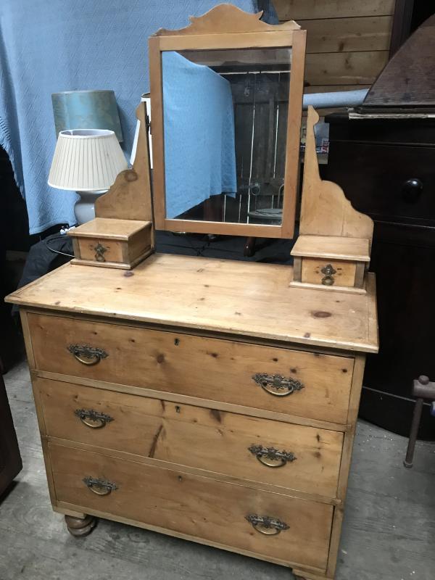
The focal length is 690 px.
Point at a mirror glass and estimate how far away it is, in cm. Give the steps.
Pixel: (225, 134)
Endpoints: (224, 221), (227, 50)
Span in pixels = √((227 − 224)² + (221 − 50)²) = 171 px
Physical span ≈ 52.8 cm
Depth = focal length × physical span ÷ span in pixels = 690 × 52.8 ÷ 171 = 213.1 cm
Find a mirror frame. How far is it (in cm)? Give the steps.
Pixel: (230, 37)
Endpoints: (230, 4), (230, 235)
Span in pixels = 235 − 4 = 231 px
Physical span ≈ 68.3 cm
Depth = focal length × physical span ÷ span in pixels = 690 × 68.3 ÷ 231 = 204.0 cm
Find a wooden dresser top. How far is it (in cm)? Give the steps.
Pixel: (212, 300)
Endpoints: (15, 291), (375, 317)
Span in pixels = √((375 − 15)² + (317 − 291)²) = 361 px
Physical span ≈ 103.2 cm
Depth = focal length × physical span ÷ span in pixels = 690 × 103.2 ÷ 361 = 197.3 cm
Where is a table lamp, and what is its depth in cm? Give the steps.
Pixel: (86, 166)
Endpoints: (77, 222), (93, 129)
Span in pixels = √((93 − 77)² + (222 − 129)²) = 94 px
Physical span ≈ 34.8 cm
Depth = focal length × physical span ÷ span in pixels = 690 × 34.8 ÷ 94 = 255.4 cm
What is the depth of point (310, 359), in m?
1.831
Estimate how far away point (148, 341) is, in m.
1.960
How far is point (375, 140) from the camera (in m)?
2.401
